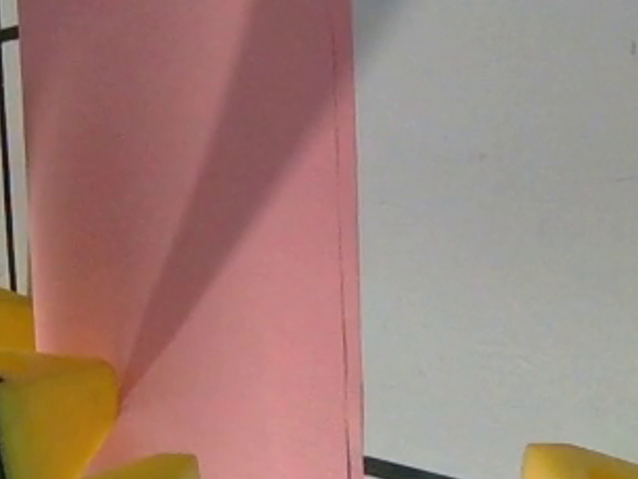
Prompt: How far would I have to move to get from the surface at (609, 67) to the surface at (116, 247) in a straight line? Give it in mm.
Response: 133 mm

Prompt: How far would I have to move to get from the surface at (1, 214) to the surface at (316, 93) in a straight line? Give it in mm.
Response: 130 mm

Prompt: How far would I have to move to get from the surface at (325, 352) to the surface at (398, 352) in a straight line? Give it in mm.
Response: 18 mm

